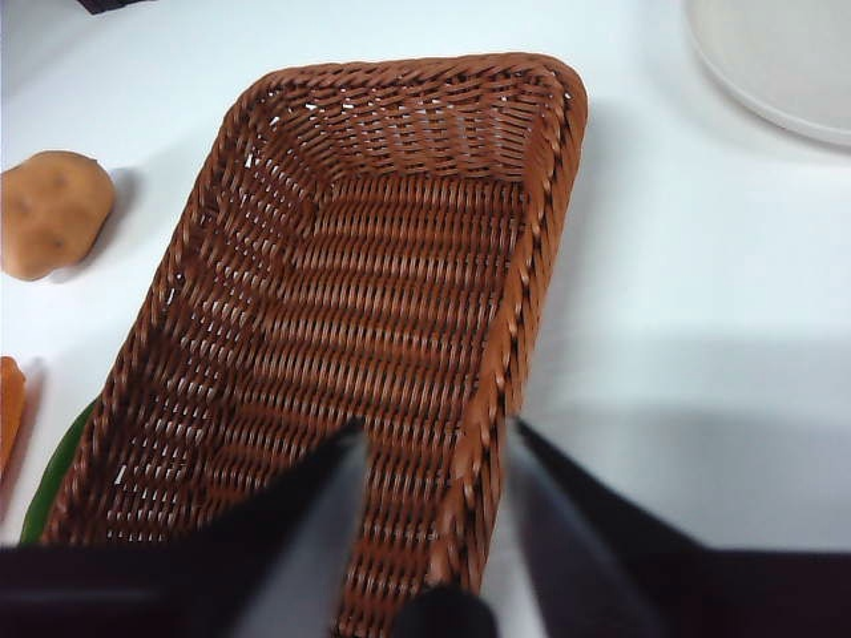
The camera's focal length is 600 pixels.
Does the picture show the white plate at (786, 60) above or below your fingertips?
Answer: above
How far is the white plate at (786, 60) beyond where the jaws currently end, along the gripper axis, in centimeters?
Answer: 21.1 centimeters
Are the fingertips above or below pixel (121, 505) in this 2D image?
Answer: above
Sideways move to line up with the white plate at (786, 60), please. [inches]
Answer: 6.9 inches to the right
